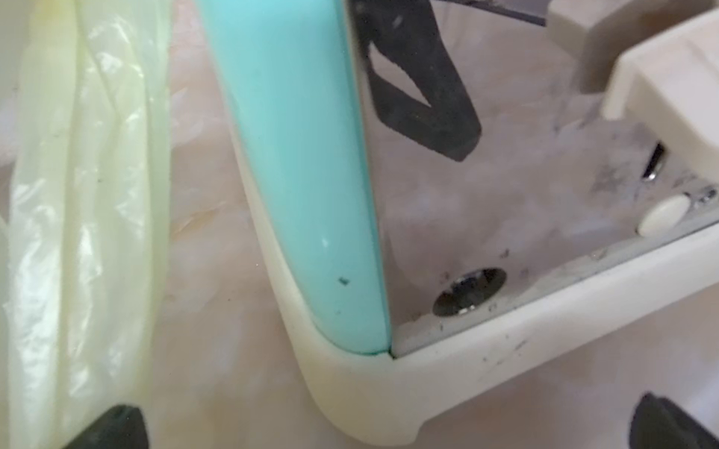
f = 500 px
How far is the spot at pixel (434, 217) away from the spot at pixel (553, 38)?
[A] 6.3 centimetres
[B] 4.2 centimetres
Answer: [B] 4.2 centimetres
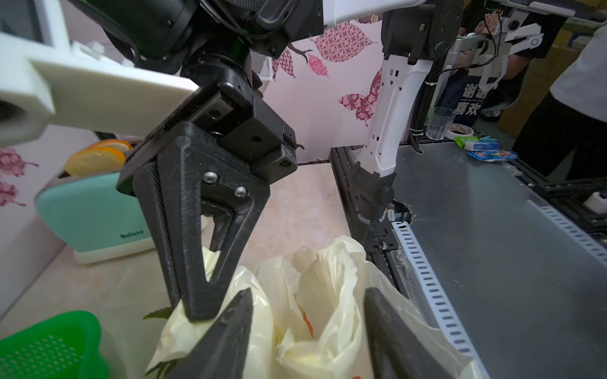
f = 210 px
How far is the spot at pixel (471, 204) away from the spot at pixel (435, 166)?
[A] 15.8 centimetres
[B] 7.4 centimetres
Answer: [A] 15.8 centimetres
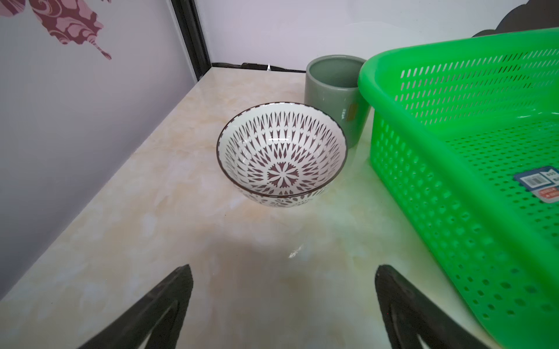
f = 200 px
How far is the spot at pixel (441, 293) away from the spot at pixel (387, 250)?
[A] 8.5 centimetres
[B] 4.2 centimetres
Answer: [B] 4.2 centimetres
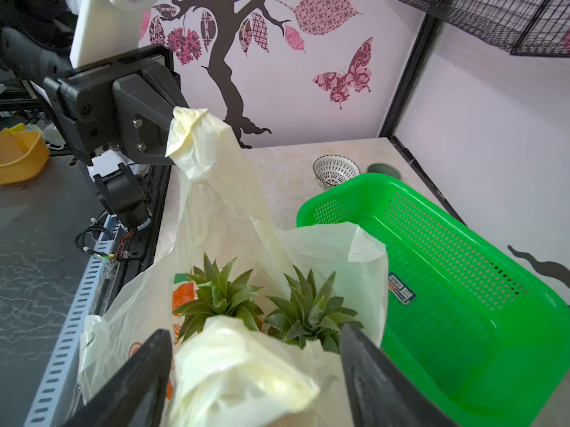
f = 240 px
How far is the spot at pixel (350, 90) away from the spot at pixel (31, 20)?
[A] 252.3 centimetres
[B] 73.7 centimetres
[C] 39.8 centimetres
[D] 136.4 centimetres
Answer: [B] 73.7 centimetres
